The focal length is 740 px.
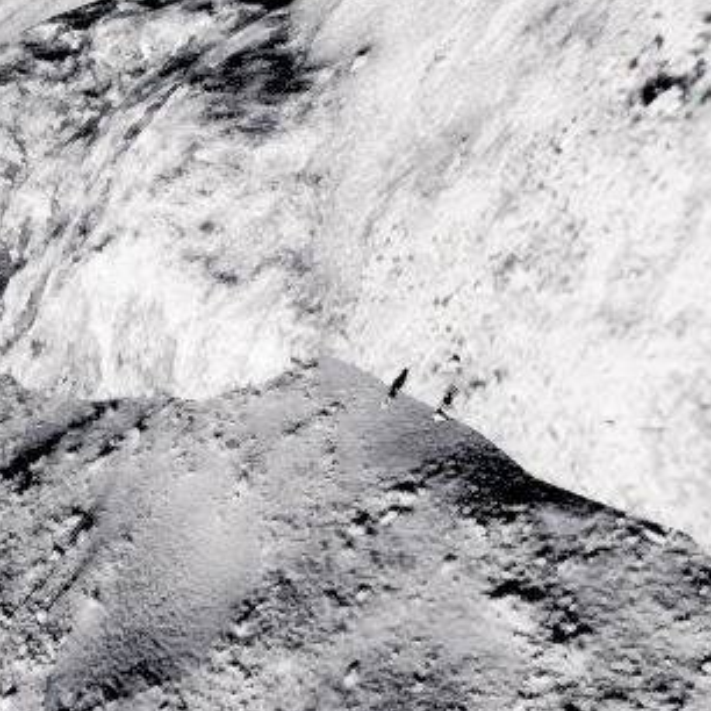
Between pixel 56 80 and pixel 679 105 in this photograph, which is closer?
pixel 679 105

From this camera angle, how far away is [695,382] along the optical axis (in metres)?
2.06

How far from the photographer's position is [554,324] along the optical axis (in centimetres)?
253

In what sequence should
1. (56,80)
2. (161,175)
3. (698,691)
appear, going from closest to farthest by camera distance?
(698,691) < (161,175) < (56,80)

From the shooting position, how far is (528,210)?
9.14ft

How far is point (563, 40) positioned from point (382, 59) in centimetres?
162

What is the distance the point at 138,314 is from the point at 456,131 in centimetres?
228

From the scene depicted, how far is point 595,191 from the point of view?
2.53m

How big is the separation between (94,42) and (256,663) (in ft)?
24.3

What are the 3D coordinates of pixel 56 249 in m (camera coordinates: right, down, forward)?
(-2.47, -0.93, 6.46)

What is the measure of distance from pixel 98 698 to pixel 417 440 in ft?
5.07

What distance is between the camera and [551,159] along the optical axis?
9.07ft

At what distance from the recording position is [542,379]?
2.50 meters

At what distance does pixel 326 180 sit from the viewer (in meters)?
4.16

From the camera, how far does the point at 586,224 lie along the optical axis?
99.5 inches

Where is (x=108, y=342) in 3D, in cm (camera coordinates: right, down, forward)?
(-152, -11, 487)

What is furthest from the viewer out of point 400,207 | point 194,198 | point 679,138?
point 194,198

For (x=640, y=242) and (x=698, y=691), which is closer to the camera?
(x=698, y=691)

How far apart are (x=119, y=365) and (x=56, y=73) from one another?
4696mm

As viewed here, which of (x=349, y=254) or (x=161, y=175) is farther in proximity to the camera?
(x=161, y=175)

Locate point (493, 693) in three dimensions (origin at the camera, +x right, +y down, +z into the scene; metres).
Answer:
(0.39, 0.90, 2.12)

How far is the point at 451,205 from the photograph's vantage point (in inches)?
126

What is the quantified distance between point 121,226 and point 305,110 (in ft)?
4.84
